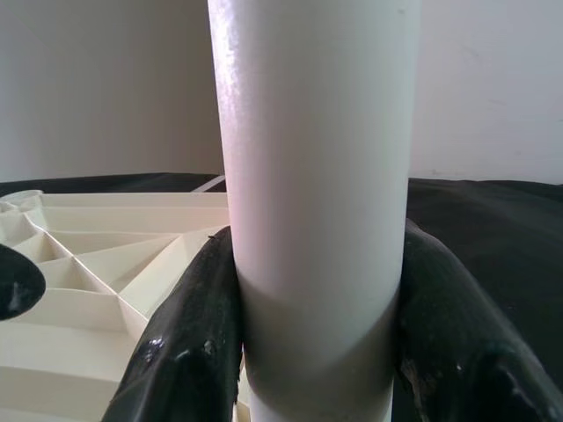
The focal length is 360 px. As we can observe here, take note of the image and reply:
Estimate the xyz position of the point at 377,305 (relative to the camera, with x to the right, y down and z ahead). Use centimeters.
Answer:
(1.8, 1.8, 6.5)

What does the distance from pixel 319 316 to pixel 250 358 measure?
2.2cm

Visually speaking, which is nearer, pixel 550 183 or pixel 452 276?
pixel 452 276

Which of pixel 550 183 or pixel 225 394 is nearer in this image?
pixel 225 394

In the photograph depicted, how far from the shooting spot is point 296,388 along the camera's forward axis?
0.07 metres

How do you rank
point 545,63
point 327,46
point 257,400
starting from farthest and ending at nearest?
1. point 545,63
2. point 257,400
3. point 327,46

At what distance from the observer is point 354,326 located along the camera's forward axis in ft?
0.21

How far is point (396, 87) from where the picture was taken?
59 mm

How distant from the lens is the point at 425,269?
67 millimetres

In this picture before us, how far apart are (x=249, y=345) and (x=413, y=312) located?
0.110 ft

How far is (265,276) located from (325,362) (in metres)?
0.02

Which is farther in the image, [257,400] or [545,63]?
[545,63]

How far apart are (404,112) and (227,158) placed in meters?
0.03

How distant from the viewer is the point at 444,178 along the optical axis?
1.680ft

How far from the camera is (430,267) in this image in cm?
6.7

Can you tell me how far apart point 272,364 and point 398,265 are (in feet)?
0.10

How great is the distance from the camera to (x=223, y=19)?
60 millimetres

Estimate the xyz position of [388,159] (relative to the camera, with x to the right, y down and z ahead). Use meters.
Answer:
(0.018, -0.008, 0.061)

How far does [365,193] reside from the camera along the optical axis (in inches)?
2.36

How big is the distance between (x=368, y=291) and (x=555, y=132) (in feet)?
1.69

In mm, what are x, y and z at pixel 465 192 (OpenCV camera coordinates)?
(257, -18, 495)

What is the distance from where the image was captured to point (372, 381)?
2.78 inches

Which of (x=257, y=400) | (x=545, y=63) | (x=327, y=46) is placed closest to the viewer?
(x=327, y=46)
